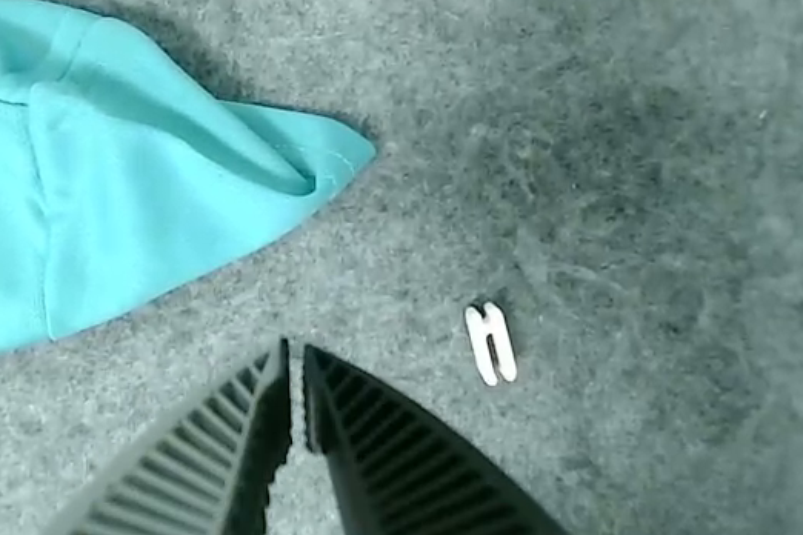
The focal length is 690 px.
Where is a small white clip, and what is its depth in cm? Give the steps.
Location: (486, 342)
Endpoints: (481, 304), (500, 377)
Span in the image = sqrt((500 - 481)**2 + (377 - 304)**2) = 75 px
True span ~ 2.0 cm
Distance = focal length * true span / span in the image = 690 * 2.0 / 75 = 18.4 cm
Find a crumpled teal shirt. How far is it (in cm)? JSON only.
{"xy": [40, 205], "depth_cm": 18.2}
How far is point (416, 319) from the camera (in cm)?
18.7
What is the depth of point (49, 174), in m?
0.18
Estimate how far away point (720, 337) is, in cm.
18.1
